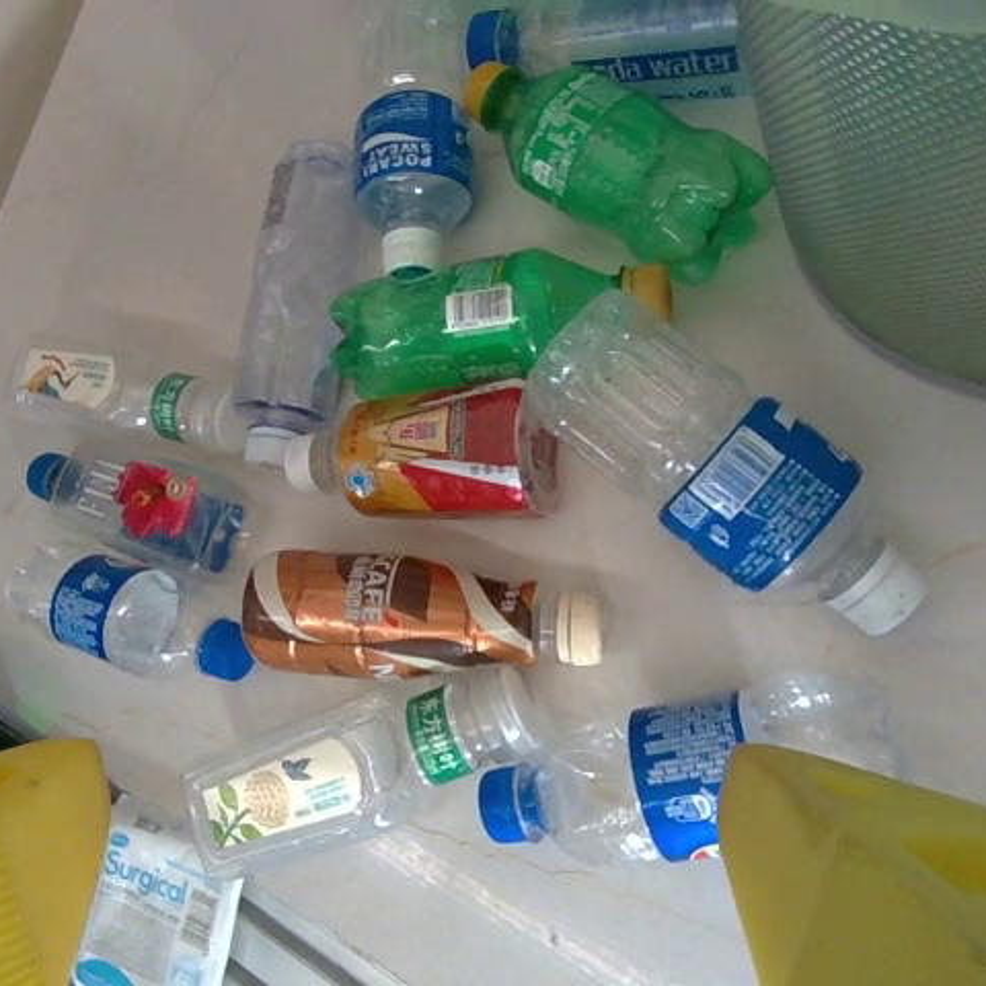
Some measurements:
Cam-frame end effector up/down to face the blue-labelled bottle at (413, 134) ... up
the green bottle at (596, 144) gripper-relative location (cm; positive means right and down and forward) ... (8.0, -5.1, 31.2)
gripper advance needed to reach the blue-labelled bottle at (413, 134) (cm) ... 36.5
